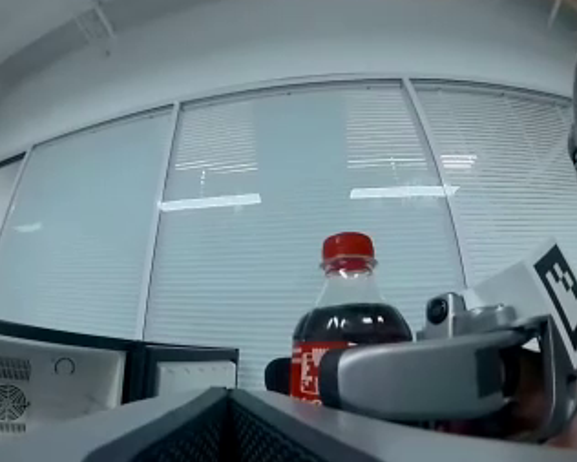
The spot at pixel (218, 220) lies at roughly 100 cm from the camera.
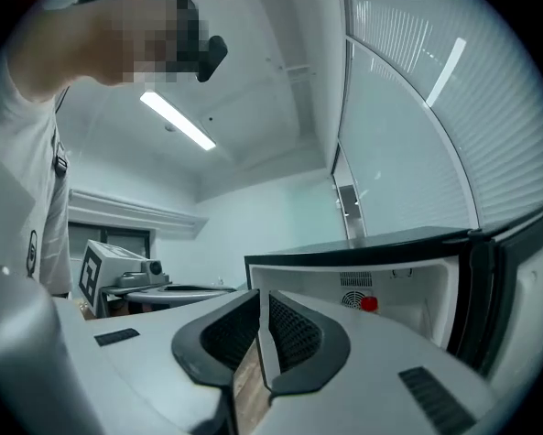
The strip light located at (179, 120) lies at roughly 120 cm from the camera.
